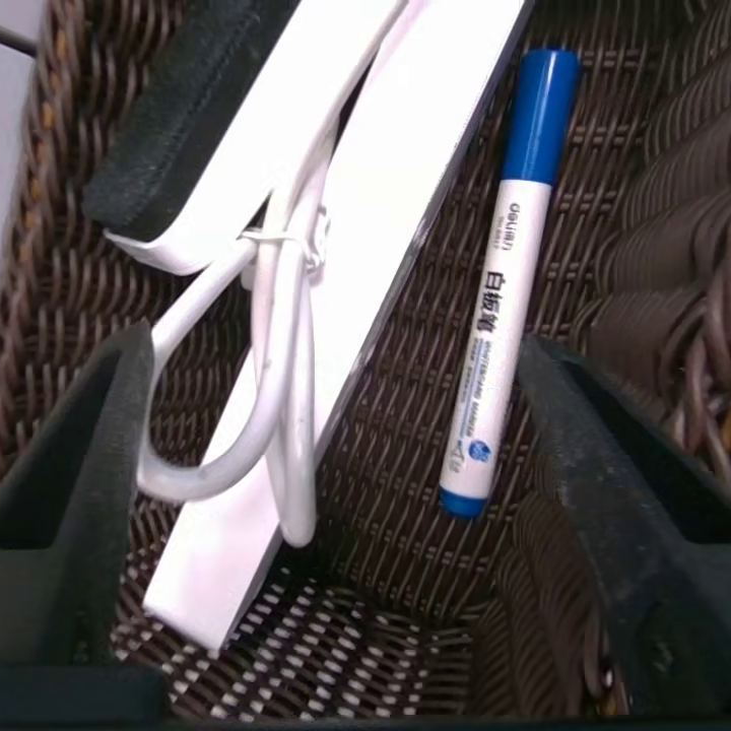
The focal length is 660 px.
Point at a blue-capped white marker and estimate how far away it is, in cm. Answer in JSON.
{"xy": [501, 336], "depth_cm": 21.7}
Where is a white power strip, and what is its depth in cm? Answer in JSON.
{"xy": [395, 202], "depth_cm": 17.6}
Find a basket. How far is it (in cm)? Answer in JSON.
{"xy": [709, 202], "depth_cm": 13.0}
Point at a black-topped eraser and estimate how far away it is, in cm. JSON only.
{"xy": [212, 132], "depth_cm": 17.2}
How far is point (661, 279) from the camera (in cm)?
14.8
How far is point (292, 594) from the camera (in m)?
0.23
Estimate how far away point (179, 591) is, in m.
0.21
